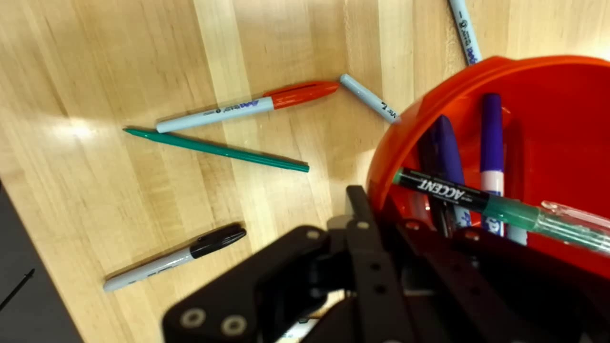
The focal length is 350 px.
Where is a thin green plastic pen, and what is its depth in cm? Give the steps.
Location: (216, 149)
Endpoints: (123, 129), (308, 169)
Span in the image = √((308 - 123)² + (169 - 129)²) = 189 px
Actual span ≈ 14.8 cm
Distance from the camera = focal length · actual span / span in the image = 350 · 14.8 / 189 = 27.4 cm
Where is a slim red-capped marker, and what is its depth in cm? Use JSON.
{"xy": [248, 109], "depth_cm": 26.8}
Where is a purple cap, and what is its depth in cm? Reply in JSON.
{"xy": [492, 138], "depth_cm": 17.8}
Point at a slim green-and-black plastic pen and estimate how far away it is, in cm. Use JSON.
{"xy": [510, 212], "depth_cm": 15.8}
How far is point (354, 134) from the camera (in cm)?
30.1
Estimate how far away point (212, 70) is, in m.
0.264
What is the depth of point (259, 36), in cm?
26.1
